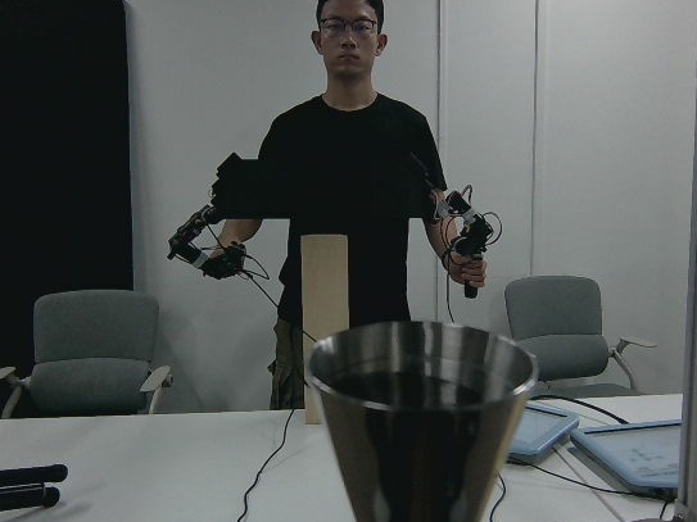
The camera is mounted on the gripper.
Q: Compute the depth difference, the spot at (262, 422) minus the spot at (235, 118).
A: -1.16 meters.
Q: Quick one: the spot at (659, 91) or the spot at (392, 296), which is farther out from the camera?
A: The spot at (659, 91).
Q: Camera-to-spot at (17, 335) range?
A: 2.31 meters.
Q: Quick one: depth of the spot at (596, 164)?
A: 2.58 meters.
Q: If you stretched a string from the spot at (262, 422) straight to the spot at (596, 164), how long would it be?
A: 1.98 meters.
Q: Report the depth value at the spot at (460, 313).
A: 2.58 meters.
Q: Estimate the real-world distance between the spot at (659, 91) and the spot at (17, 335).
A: 2.83 meters.
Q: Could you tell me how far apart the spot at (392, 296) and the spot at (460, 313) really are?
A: 1.07 meters.
